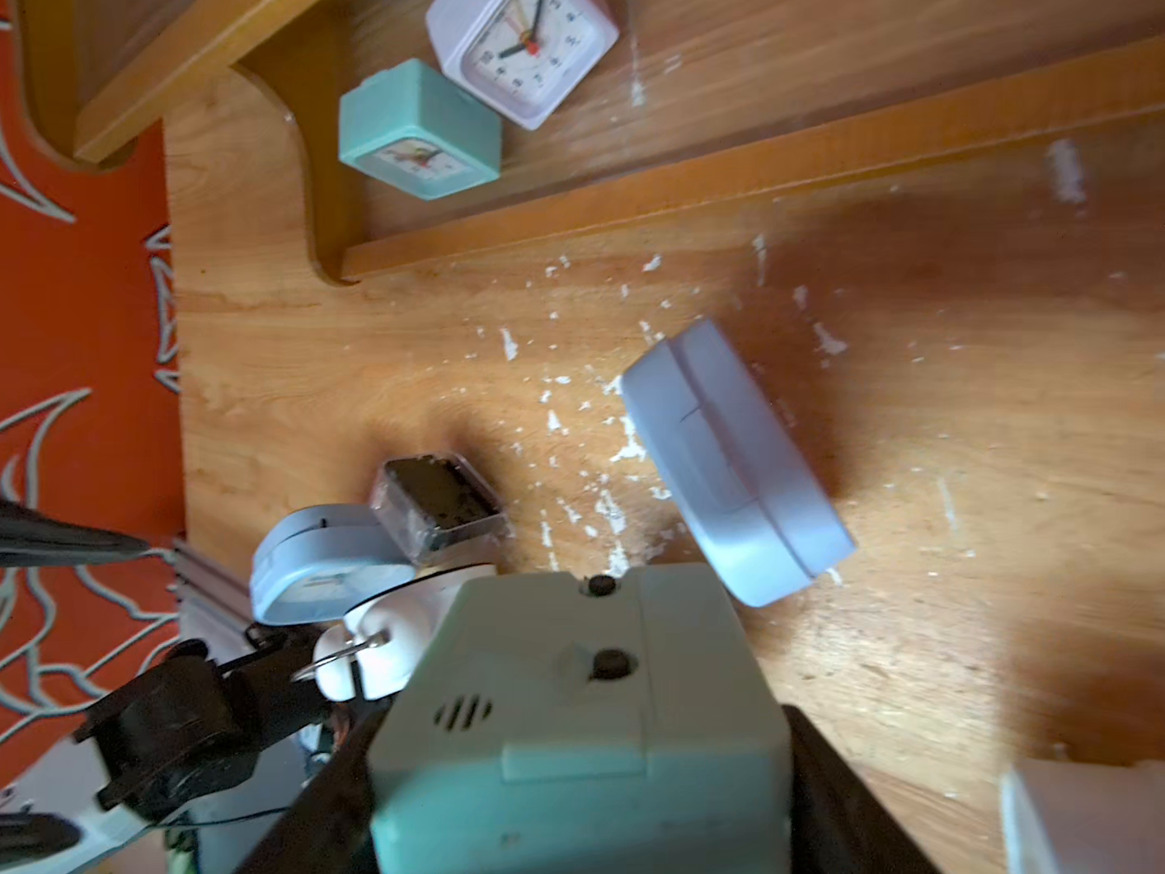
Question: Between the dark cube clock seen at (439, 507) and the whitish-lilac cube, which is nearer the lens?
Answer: whitish-lilac cube

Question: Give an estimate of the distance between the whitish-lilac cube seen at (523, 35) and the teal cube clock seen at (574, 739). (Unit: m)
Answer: 0.255

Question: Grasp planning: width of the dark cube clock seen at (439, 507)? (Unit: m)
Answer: 0.067

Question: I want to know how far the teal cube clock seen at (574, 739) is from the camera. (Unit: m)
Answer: 0.069

